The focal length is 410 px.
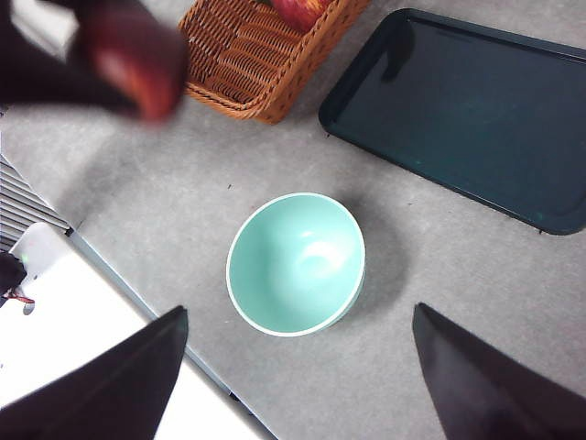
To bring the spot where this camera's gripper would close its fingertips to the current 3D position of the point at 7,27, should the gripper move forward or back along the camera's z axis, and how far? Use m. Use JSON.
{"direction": "forward", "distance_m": 0.022}

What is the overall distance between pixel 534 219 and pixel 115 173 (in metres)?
0.47

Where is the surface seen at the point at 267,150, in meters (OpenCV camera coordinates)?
(-0.036, -0.075, 0.454)

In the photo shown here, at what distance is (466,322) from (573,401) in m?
0.26

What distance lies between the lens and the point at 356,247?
0.35 m

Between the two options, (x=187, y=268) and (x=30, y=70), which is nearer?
(x=30, y=70)

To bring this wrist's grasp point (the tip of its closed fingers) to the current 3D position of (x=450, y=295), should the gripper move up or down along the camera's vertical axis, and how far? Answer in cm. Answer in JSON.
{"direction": "down", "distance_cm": 3.1}

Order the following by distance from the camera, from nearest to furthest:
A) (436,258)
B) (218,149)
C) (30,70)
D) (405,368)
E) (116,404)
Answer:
(116,404)
(30,70)
(405,368)
(436,258)
(218,149)

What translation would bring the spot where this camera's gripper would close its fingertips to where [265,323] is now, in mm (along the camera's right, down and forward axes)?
(-30, 57, 218)

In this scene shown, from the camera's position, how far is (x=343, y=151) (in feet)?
1.37

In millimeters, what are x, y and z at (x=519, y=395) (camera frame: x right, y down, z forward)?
(39, 32, 75)

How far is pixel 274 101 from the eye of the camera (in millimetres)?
407

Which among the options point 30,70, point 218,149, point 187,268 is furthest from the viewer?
point 218,149

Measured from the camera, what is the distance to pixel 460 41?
0.41m

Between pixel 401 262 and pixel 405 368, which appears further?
pixel 401 262

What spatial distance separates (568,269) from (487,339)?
0.08 metres

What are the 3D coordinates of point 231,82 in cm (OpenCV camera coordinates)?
(-8.4, -16.7, 50.4)

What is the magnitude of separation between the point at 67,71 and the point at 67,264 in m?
0.41

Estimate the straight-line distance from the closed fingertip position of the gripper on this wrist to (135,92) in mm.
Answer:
114

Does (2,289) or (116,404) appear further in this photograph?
(2,289)

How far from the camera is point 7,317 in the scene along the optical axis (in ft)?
1.65

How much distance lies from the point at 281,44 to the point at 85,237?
333 millimetres

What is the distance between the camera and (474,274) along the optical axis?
32.8cm

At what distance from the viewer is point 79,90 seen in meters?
0.16

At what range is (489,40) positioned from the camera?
0.40 metres

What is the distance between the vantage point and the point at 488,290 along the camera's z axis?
32.0cm

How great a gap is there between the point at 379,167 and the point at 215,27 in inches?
11.37
